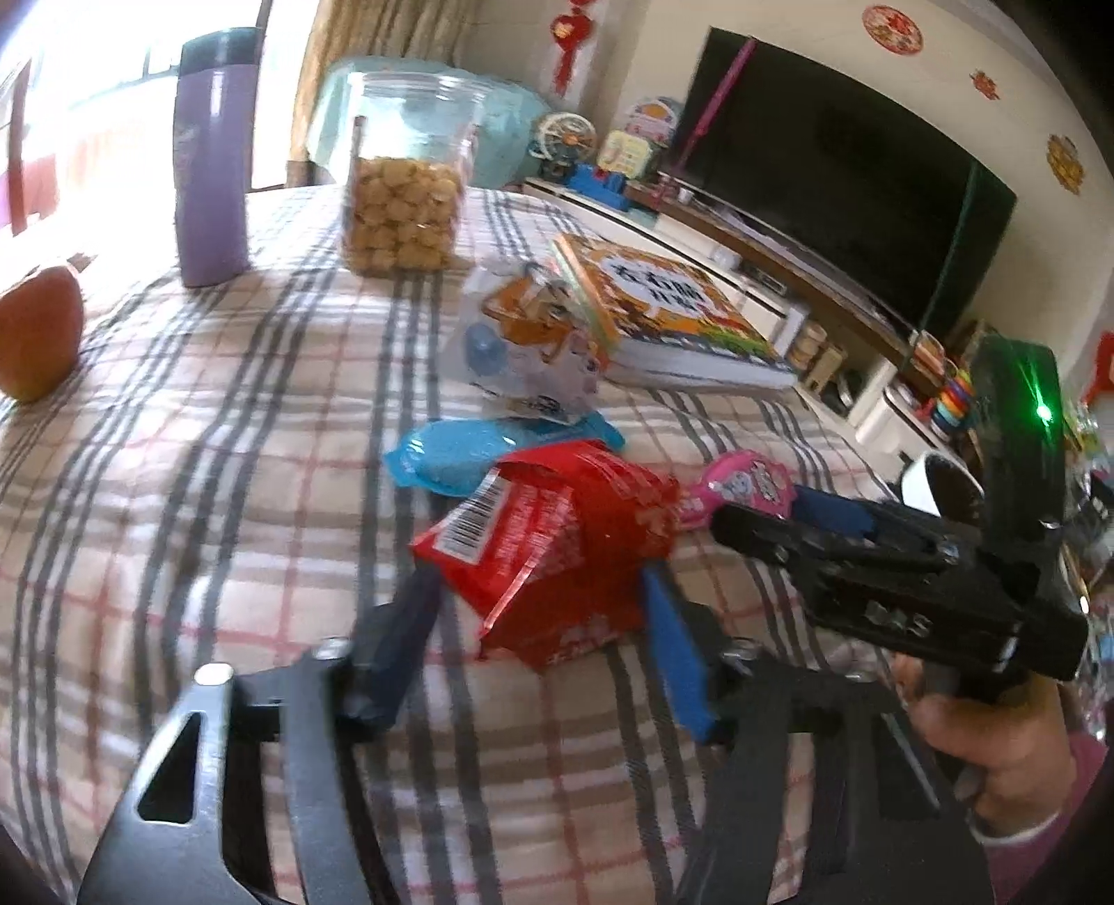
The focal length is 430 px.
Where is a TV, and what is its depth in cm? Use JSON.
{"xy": [814, 155], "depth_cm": 92.3}
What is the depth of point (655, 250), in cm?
132.8
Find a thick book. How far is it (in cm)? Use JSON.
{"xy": [663, 325], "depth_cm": 26.2}
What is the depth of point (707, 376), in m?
0.262
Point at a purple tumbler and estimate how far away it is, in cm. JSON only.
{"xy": [202, 227], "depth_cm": 20.0}
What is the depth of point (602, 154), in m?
1.416
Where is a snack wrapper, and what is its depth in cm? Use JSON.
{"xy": [543, 551], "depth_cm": 10.3}
